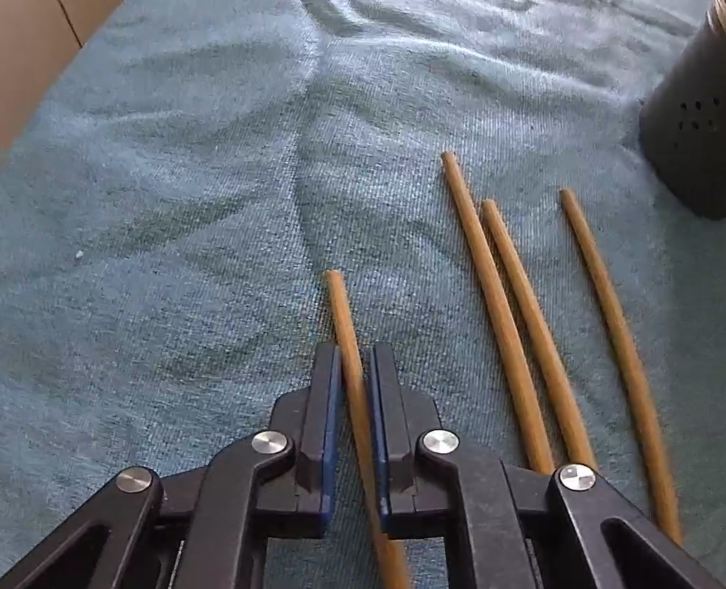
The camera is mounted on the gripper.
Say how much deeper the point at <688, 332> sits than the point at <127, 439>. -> Seen from the camera, the point at <688, 332> lies further off than the point at <127, 439> by about 0.023 m.
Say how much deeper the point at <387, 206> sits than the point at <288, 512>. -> Seen from the camera, the point at <387, 206> lies further off than the point at <288, 512> by about 0.082 m.
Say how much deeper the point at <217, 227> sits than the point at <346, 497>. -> Seen from the camera, the point at <217, 227> lies further off than the point at <346, 497> by about 0.026 m.
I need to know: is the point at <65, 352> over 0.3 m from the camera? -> No.
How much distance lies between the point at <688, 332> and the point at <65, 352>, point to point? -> The estimated distance from the point at <65, 352> to the point at <688, 332> is 0.231 m.
